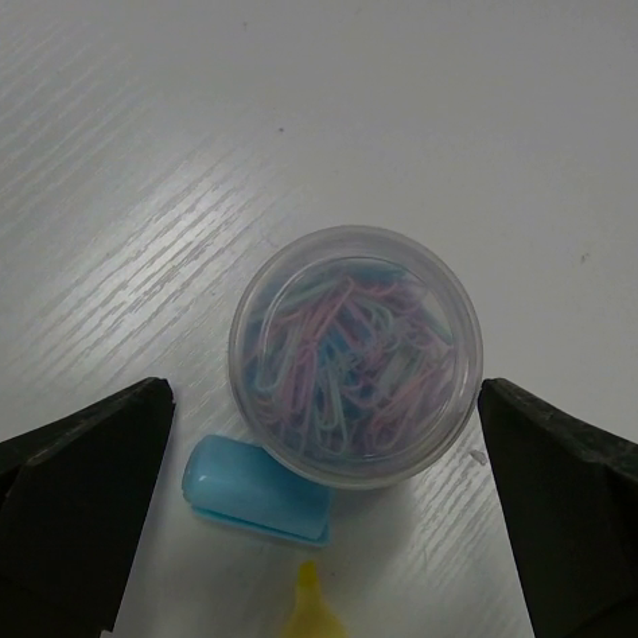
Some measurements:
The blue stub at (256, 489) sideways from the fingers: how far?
About 1.7 centimeters left, I think.

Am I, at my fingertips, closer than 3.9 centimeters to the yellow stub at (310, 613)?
No.

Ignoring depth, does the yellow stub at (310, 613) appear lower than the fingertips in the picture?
Yes.

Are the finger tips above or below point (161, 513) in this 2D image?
The finger tips appear above point (161, 513) in the 2D image.

